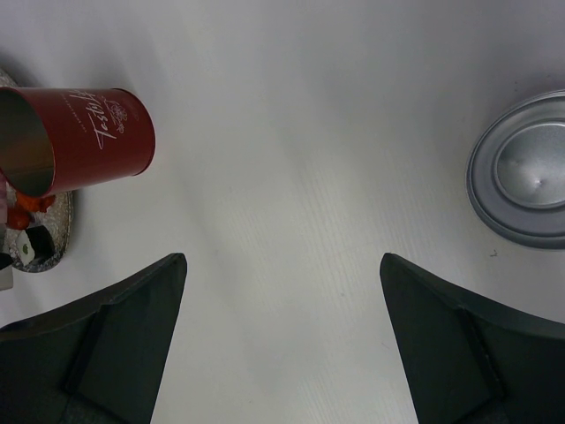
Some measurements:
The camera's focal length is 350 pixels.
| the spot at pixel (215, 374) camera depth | 0.395m. |
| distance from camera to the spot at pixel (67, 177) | 0.266m. |
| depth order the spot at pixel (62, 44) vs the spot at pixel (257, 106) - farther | The spot at pixel (62, 44). |
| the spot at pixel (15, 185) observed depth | 0.283m. |
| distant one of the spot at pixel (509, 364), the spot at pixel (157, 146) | The spot at pixel (157, 146). |
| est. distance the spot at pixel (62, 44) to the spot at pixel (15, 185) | 0.160m. |
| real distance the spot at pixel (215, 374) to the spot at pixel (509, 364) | 0.385m. |
